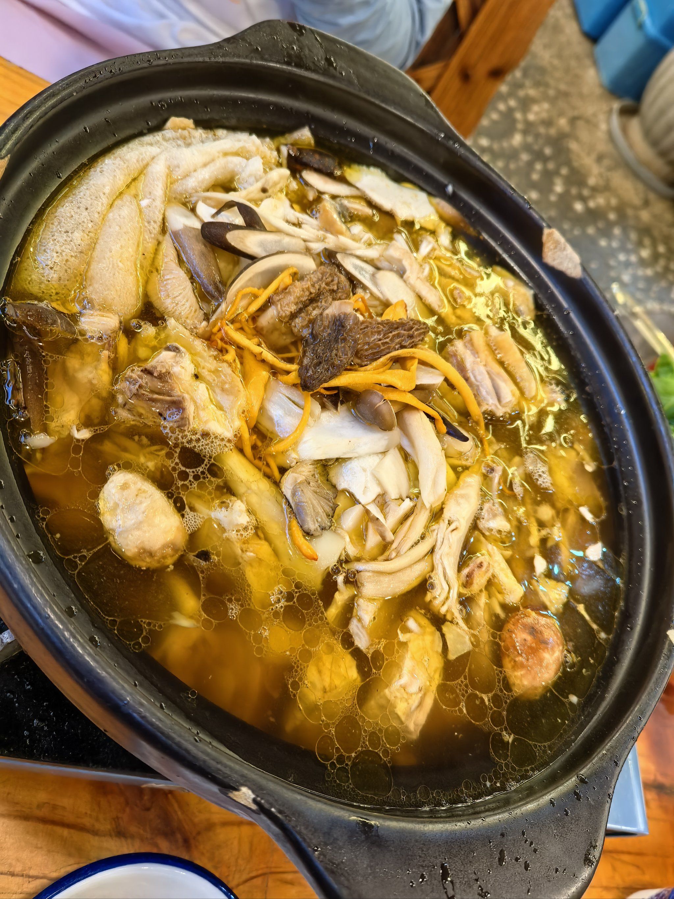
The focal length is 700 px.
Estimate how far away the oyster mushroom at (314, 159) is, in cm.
32.1
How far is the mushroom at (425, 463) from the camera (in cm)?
28.6
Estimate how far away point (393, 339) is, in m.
0.274
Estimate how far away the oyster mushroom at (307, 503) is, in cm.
23.7
